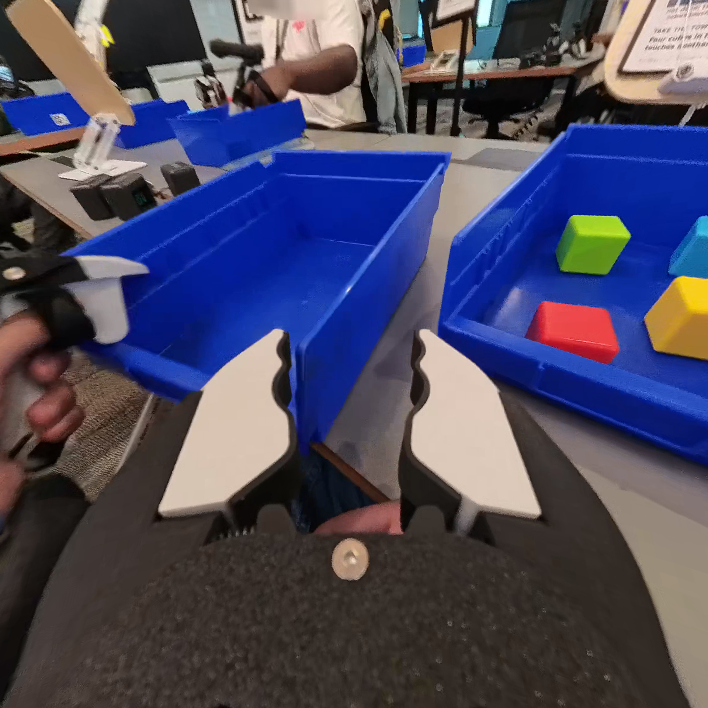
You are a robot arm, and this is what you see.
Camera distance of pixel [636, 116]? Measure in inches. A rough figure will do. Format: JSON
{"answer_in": 53}
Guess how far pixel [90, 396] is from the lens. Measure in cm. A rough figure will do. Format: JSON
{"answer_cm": 123}
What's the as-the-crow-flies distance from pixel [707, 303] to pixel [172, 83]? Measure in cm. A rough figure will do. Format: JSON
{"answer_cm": 555}
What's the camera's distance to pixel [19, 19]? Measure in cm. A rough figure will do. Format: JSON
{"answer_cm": 71}
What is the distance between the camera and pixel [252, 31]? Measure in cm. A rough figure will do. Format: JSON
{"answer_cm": 140}
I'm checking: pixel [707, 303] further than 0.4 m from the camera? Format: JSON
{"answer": false}
